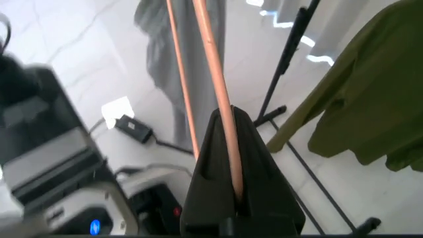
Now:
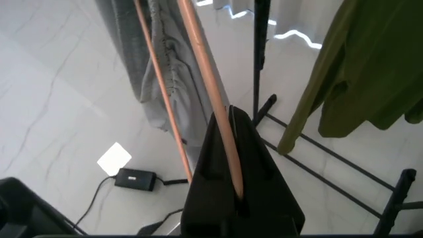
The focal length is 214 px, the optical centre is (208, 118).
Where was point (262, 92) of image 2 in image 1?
[273, 99]
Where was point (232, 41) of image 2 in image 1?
[268, 45]
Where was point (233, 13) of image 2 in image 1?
[277, 21]
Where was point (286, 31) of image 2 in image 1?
[320, 55]
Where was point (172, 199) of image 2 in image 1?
[159, 157]
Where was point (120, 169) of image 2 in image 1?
[123, 115]
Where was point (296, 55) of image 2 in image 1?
[319, 80]
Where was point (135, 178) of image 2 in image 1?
[133, 127]
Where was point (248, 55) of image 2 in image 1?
[277, 63]
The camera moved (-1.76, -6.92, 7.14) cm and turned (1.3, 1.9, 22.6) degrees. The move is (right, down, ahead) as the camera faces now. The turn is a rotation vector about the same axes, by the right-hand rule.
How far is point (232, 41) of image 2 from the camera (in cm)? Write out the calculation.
Same point in image 1: (268, 45)
Lens distortion: small
With the camera's turn undone = (268, 45) rotated by (-1.3, -1.9, -22.6) degrees = (229, 35)
Disparity in y = 35 - 41 = -6 px, too small to triangulate
Estimated depth: about 150.0 cm
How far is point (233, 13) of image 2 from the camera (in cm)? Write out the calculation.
Same point in image 1: (277, 21)
Lens distortion: small
With the camera's turn undone = (277, 21) rotated by (-1.3, -1.9, -22.6) degrees = (228, 10)
Disparity in x = 228 - 233 = -5 px, too small to triangulate
Estimated depth: about 158.6 cm
